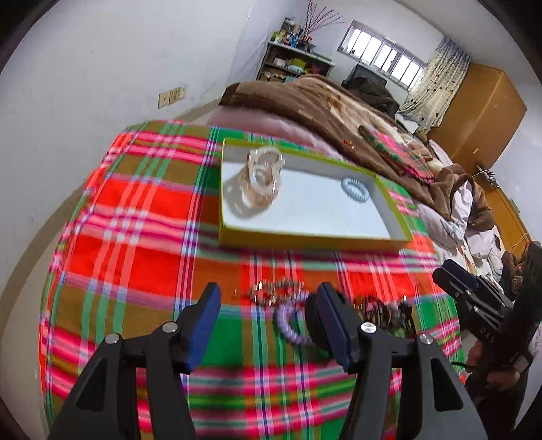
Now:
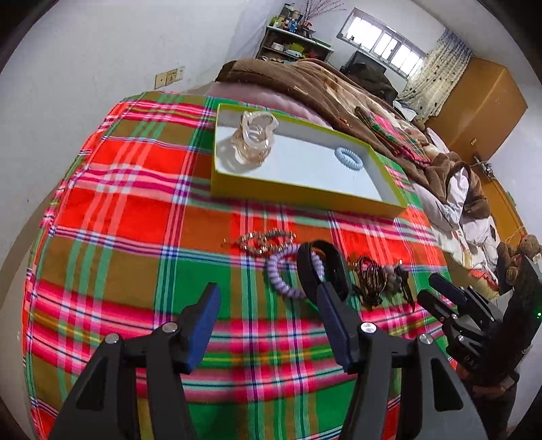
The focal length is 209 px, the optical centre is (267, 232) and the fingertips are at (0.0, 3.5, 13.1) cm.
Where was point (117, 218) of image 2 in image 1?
[127, 270]
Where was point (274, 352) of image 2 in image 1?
[283, 393]
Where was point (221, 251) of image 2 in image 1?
[232, 303]
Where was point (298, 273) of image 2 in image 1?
[305, 321]
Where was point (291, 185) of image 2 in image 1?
[299, 235]
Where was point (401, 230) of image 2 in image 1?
[406, 262]
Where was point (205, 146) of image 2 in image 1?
[211, 185]
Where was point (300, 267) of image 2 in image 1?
[308, 316]
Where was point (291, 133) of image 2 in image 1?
[297, 166]
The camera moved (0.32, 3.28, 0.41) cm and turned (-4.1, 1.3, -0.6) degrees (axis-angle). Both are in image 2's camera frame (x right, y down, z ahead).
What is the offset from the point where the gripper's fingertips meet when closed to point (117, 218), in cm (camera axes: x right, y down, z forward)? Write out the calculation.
Match in image 1: (127, 270)
Lens distortion: too large to triangulate
Depth ≈ 14.5 cm
Right of the camera ≈ -12.9 cm
Down from the camera ≈ -1.2 cm
From the fingertips = (right, down, depth) − fingertips = (-12.9, -1.2, 14.5) − (0.0, 3.5, 13.1) = (-12.9, -4.7, 1.4) cm
Is that point where the fingertips would close? no
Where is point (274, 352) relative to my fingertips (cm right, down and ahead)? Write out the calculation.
Match in image 1: (283, 393)
Lens distortion: too large to triangulate
Depth ≈ 13.9 cm
Right of the camera ≈ 0.5 cm
Down from the camera ≈ 9.1 cm
From the fingertips = (right, down, depth) − fingertips = (0.5, 9.1, 13.9) − (0.0, 3.5, 13.1) = (0.5, 5.6, 0.8) cm
Is that point where the fingertips would close? no
